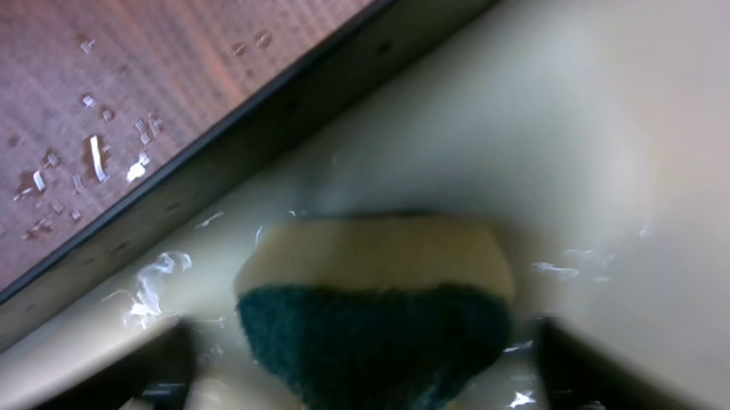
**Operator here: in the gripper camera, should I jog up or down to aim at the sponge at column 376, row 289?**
The gripper should go up.

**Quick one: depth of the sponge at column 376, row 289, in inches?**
I'd say 2.7 inches.

